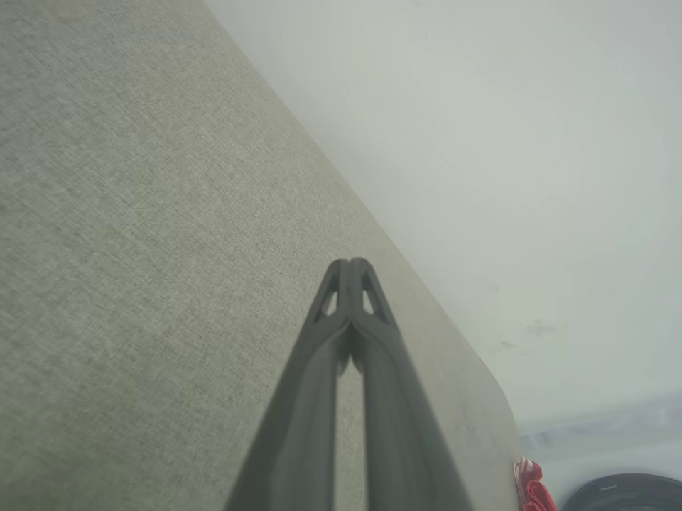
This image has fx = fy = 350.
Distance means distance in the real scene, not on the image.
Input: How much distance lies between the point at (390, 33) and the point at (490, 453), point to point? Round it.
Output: The Euclidean distance from the point at (390, 33) to the point at (490, 453) measures 59 cm.
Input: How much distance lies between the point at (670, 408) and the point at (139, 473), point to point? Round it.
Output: The Euclidean distance from the point at (670, 408) to the point at (139, 473) measures 133 cm.
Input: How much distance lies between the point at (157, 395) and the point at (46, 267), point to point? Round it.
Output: The Euclidean distance from the point at (157, 395) to the point at (46, 267) measures 7 cm.
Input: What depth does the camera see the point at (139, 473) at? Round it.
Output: Relative to the camera, the point at (139, 473) sits at a depth of 15 cm.
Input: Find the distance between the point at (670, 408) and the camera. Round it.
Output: The scene depth at the point at (670, 408) is 92 cm.
